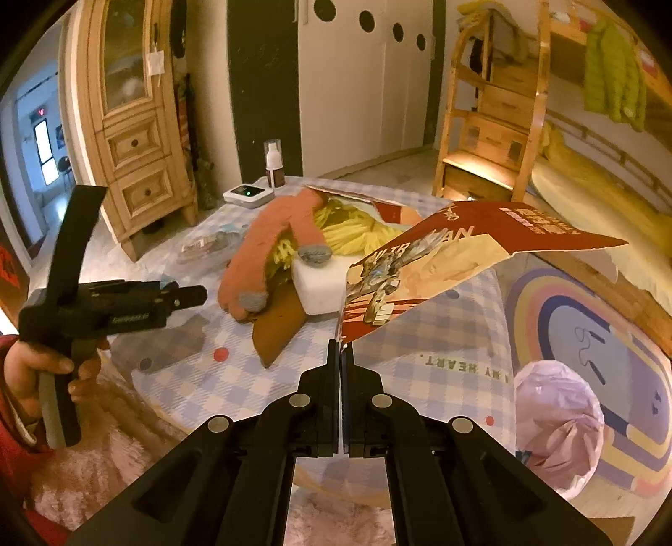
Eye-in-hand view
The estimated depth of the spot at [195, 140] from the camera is 43.6 in.
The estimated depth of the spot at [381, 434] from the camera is 2.7 in.
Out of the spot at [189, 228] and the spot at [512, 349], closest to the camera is the spot at [512, 349].
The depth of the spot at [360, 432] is 2.7 in.
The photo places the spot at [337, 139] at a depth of 54.8 in.
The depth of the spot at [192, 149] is 44.2 in.
